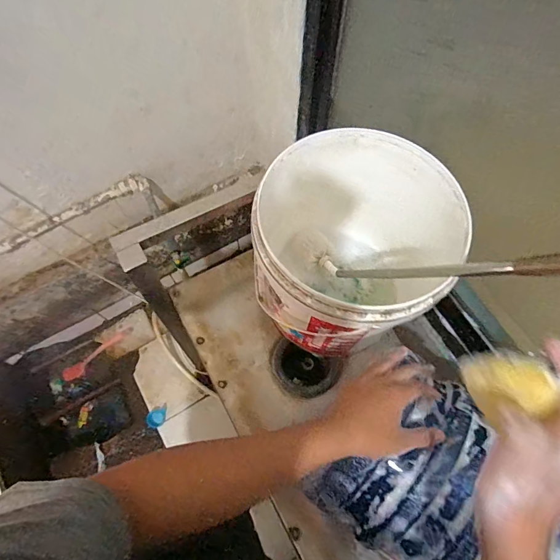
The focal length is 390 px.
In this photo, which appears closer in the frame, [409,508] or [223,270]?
[409,508]

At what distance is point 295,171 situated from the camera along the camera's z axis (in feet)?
2.087

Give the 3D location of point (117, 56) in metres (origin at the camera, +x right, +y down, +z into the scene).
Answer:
(-0.347, -0.476, 0.833)

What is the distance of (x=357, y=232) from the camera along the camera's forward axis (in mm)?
784

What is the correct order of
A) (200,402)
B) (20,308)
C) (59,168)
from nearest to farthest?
(59,168)
(20,308)
(200,402)

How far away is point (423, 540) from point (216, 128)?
3.309 ft

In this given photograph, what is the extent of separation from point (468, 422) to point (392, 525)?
0.153 metres

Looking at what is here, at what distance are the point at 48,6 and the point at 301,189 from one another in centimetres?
57.0

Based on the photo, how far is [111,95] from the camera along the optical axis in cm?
88.7

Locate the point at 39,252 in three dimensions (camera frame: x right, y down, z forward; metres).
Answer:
(-0.637, -0.072, 1.034)

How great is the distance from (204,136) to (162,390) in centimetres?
85.2

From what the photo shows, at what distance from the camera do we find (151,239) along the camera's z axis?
0.651 m

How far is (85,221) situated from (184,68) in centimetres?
47.8

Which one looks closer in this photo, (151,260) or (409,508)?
(409,508)

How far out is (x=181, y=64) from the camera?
2.903 feet

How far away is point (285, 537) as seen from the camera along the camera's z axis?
0.642 m

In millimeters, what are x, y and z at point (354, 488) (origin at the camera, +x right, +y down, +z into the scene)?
(91, 253, 474)

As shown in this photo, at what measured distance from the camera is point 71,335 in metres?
1.453

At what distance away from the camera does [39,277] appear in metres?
1.101

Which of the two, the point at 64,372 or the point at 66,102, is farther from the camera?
the point at 64,372

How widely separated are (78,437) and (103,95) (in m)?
1.191

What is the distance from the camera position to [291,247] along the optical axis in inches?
29.63

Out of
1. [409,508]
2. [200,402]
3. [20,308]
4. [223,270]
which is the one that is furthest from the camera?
[200,402]
